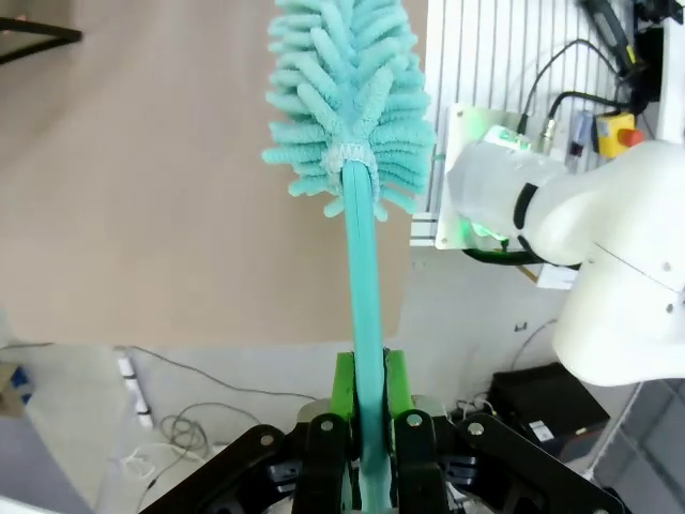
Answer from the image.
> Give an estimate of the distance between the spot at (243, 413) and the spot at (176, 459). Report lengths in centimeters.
About 56.8 centimetres.
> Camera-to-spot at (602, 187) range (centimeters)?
About 30.9 centimetres.
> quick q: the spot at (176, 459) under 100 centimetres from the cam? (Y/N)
N.
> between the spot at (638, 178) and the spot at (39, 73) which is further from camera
The spot at (39, 73).
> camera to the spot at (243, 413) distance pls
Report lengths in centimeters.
About 170.3 centimetres.
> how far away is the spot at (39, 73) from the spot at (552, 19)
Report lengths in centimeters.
About 76.1 centimetres.
